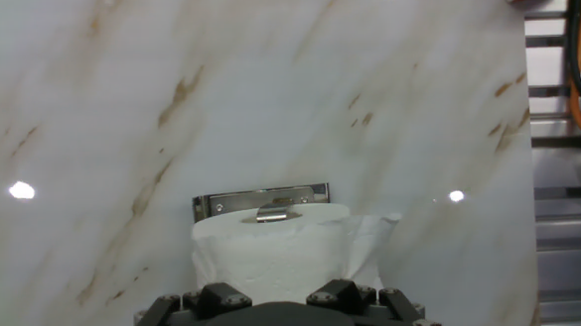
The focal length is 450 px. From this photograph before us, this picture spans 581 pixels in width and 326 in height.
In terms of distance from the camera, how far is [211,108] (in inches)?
13.52

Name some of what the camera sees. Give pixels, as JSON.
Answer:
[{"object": "shelf", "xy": [262, 198]}]

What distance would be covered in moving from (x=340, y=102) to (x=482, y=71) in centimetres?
11.4

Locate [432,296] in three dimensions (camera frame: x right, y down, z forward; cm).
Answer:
(11.0, 10.4, 34.9)

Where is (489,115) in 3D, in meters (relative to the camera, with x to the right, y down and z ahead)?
(0.155, -0.037, 0.352)

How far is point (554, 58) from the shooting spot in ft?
1.17

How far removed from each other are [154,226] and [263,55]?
155mm

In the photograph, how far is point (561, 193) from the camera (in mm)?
356

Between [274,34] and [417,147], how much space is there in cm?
14.1

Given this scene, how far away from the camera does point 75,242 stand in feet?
1.11

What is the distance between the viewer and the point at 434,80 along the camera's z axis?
35.1cm

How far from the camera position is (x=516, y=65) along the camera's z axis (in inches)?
13.94

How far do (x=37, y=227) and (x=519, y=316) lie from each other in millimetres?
375

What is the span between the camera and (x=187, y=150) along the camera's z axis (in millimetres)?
342

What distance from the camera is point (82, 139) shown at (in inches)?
13.34
